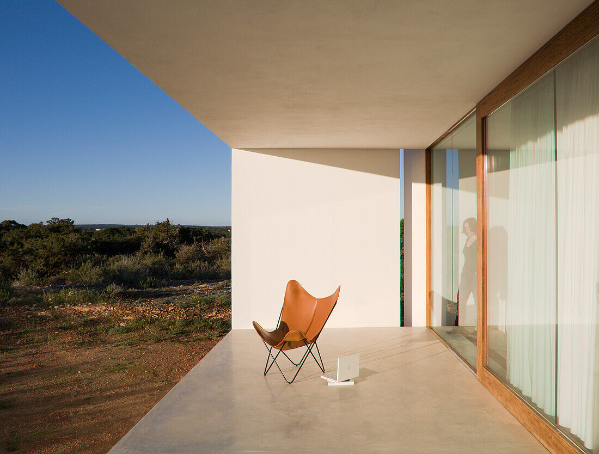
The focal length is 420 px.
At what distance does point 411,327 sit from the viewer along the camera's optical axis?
608cm

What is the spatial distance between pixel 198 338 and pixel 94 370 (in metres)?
2.39

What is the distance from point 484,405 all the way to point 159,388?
5.20 meters

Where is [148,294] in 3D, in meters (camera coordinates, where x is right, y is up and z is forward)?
(-4.54, -2.05, 12.65)

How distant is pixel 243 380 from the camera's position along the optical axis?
13.0 feet

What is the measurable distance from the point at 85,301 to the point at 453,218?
10.7m

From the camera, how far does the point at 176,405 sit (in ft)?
11.1

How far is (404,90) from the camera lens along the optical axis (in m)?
3.48

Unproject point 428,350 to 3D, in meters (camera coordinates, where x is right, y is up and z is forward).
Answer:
(1.52, -1.45, 4.93)

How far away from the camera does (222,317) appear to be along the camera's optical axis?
11.4 meters

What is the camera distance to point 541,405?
2.69 meters

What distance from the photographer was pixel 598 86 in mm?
2111

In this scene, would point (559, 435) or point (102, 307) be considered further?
point (102, 307)

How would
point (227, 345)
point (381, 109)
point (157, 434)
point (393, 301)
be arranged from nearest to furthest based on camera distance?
1. point (157, 434)
2. point (381, 109)
3. point (227, 345)
4. point (393, 301)

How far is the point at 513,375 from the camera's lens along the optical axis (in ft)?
10.2

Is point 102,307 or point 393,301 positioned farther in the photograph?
point 102,307

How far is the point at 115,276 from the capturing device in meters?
13.6

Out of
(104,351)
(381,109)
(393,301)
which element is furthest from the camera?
(104,351)

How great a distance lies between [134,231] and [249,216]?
1270 centimetres

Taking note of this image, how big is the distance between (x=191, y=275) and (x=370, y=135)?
37.2 ft

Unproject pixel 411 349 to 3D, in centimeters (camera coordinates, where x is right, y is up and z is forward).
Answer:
(133, -146, 497)

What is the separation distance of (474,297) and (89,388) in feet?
19.4

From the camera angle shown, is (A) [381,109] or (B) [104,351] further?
(B) [104,351]
